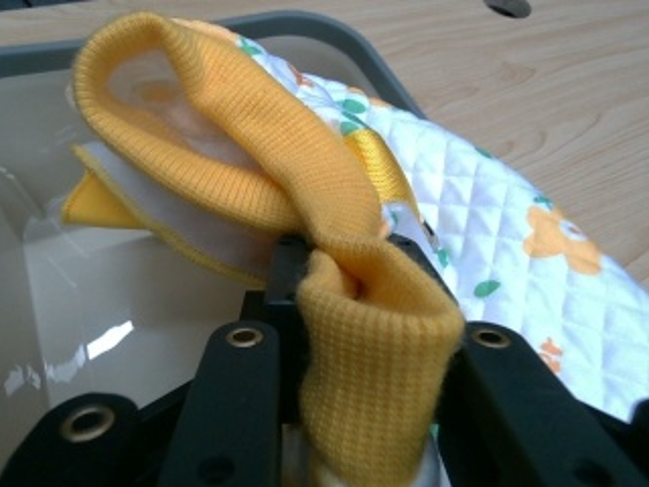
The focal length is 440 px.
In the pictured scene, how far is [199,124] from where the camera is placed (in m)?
0.10

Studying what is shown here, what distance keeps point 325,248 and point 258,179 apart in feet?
0.08

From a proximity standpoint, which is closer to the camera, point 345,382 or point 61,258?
point 345,382

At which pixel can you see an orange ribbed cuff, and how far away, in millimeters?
(376, 343), 66 millimeters

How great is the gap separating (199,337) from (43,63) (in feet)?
0.45

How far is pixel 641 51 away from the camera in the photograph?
42.8cm

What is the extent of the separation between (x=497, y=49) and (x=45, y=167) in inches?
14.31

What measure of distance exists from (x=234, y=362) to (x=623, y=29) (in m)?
0.54

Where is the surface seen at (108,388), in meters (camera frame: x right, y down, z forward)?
(-0.098, 0.065, 0.192)

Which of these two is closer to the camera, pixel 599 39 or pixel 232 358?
pixel 232 358

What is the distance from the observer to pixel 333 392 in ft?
0.23

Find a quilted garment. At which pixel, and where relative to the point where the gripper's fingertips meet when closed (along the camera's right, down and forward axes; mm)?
[518,203], offset (51, -19, 13)

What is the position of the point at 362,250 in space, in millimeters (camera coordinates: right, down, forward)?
(7, 1, 86)

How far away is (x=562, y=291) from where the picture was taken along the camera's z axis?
0.359ft

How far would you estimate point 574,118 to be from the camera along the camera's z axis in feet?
1.17

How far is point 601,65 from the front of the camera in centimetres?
40.4

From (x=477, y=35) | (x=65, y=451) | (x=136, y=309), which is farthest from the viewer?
(x=477, y=35)

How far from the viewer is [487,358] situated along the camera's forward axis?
6.7cm

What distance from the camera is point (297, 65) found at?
231 millimetres
